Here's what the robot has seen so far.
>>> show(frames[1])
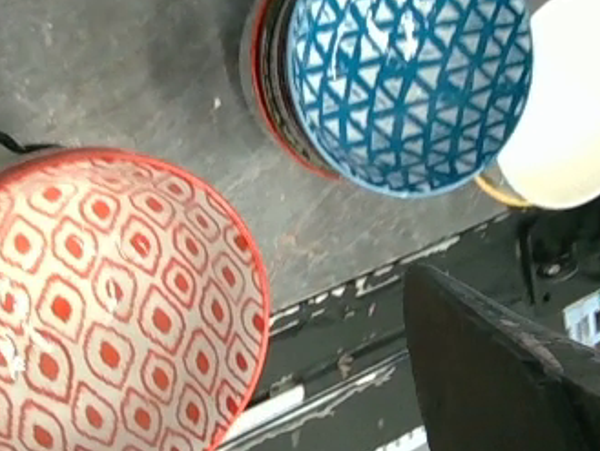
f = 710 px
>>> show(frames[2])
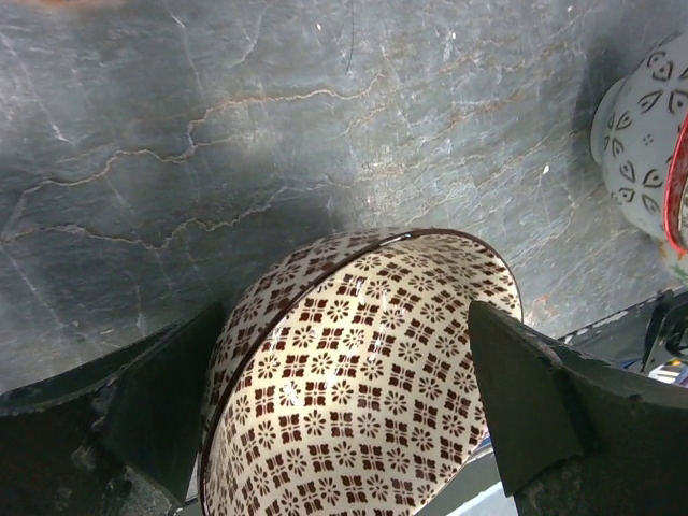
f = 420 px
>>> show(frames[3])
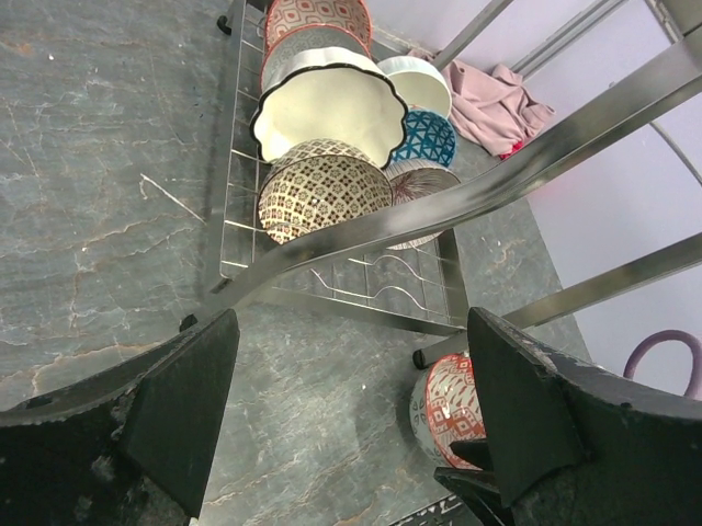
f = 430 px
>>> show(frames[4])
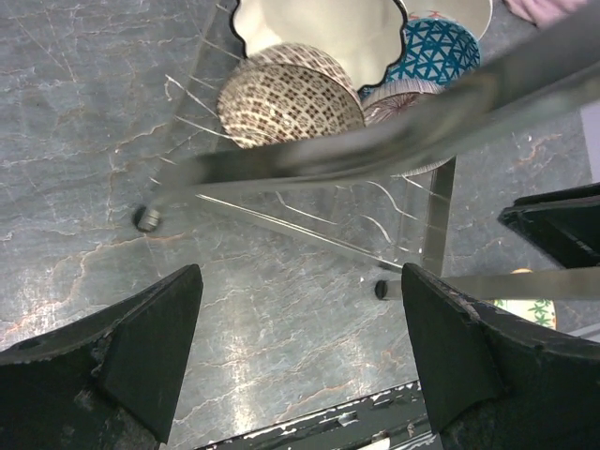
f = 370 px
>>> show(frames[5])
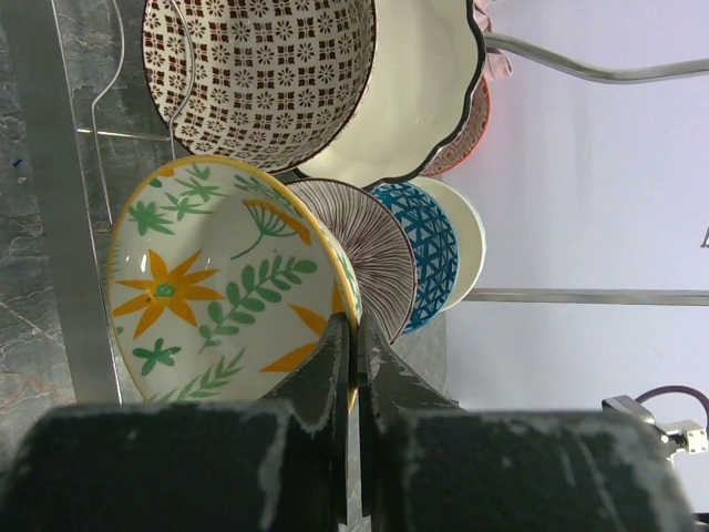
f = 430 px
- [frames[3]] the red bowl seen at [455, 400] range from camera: 40.7 centimetres.
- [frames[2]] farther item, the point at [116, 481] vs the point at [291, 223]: The point at [291, 223].
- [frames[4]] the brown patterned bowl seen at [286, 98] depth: 29.4 centimetres.
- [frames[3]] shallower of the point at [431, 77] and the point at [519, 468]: The point at [519, 468].
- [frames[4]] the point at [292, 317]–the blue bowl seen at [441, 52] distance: 28.6 centimetres.
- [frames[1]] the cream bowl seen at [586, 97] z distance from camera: 39.7 centimetres.
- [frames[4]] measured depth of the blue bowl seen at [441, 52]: 33.1 centimetres.
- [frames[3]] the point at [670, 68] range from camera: 15.5 centimetres.
